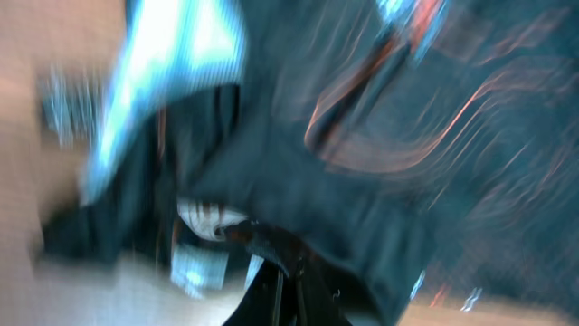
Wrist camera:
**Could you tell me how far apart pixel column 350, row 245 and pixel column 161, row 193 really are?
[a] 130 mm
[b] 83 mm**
[a]

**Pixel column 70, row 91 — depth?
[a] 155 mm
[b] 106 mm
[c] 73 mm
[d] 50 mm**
[a]

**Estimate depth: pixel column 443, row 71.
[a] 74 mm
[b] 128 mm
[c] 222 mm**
[c]

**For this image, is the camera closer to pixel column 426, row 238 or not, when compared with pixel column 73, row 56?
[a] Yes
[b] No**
[b]

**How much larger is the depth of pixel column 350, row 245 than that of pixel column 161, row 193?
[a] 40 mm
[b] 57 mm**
[a]

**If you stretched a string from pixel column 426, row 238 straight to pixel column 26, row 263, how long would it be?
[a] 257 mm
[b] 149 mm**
[a]

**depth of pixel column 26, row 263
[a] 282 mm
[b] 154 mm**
[b]

